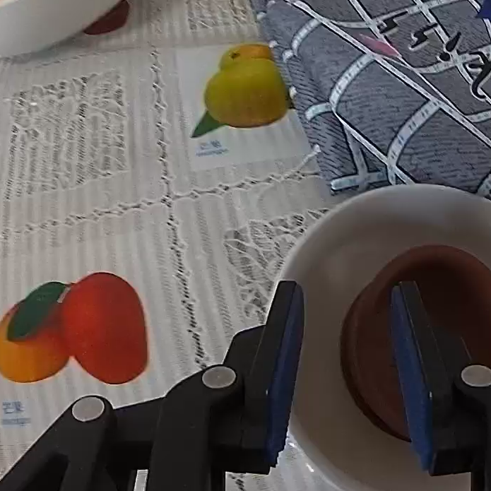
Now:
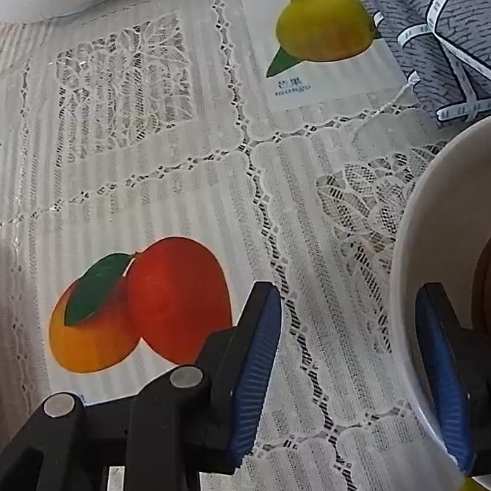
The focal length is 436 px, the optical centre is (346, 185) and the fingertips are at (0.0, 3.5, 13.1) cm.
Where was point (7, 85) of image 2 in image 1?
out of view
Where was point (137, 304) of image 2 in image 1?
[69, 327]
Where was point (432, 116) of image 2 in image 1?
[328, 184]
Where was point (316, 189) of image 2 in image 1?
[224, 241]
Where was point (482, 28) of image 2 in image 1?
[373, 113]
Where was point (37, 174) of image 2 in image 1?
out of view
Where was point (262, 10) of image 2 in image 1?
[194, 75]
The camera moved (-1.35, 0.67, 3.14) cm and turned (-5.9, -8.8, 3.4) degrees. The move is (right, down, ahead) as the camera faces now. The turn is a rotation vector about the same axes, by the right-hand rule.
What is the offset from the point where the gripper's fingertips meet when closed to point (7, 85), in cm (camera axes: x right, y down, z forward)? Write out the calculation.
In image 1: out of view, so can't triangulate
Depth ≈ 20.0 cm
Right of the camera ≈ -20.6 cm
Down from the camera ≈ -6.1 cm
Offset = (right, down, depth) - fingertips = (-20.6, -6.1, 20.0) - (0.0, 3.5, 13.1) = (-20.6, -9.6, 6.9) cm
Between the fingers? no
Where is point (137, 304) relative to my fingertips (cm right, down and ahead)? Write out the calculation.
In image 1: (69, 327)
Lens distortion: too large to triangulate
Depth ≈ 15.4 cm
Right of the camera ≈ -8.3 cm
Down from the camera ≈ 4.7 cm
Offset = (right, down, depth) - fingertips = (-8.3, 4.7, 15.4) - (0.0, 3.5, 13.1) = (-8.3, 1.2, 2.3) cm
Between the fingers? no
